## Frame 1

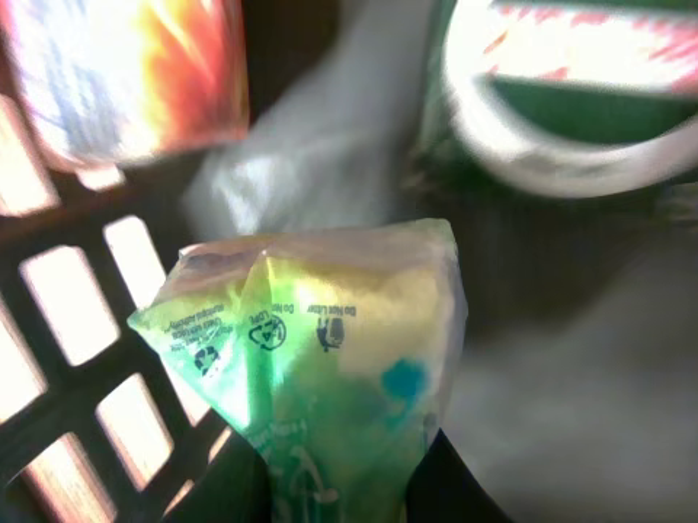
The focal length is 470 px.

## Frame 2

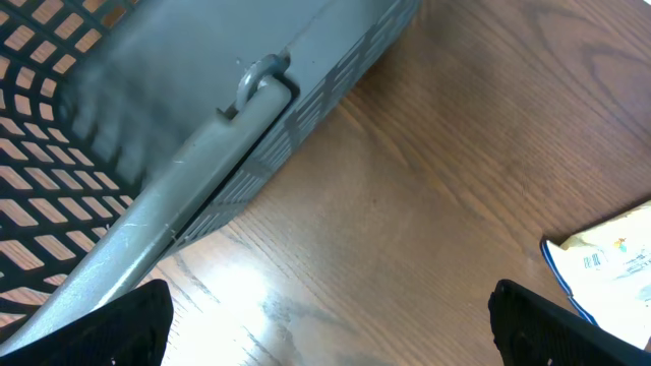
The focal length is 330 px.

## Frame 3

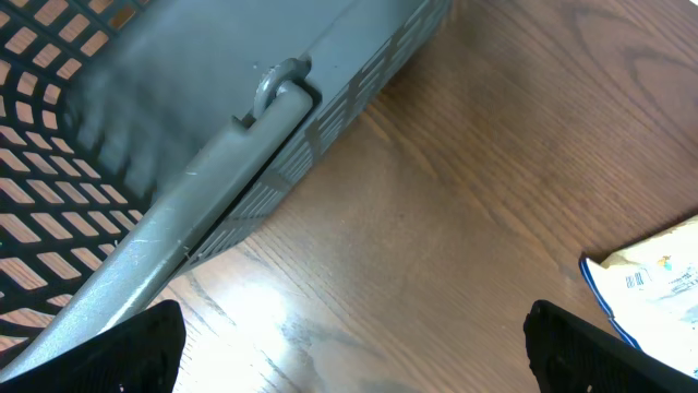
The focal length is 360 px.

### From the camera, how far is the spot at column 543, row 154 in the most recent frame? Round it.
It's roughly 38 cm from the lens.

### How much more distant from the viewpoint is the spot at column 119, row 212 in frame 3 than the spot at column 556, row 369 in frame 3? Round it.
Approximately 26 cm.

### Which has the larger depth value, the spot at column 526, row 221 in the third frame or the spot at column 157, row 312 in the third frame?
The spot at column 526, row 221 in the third frame is further.

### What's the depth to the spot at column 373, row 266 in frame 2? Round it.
Looks like 36 cm.

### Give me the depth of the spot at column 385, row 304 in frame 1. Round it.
Estimated at 7 cm.

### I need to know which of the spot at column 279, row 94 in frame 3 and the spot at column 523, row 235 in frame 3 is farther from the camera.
The farther one is the spot at column 523, row 235 in frame 3.

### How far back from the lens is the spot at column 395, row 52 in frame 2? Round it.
It's 39 cm away.

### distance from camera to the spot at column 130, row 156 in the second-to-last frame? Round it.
The depth is 36 cm.

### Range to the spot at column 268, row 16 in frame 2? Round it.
38 cm from the camera.

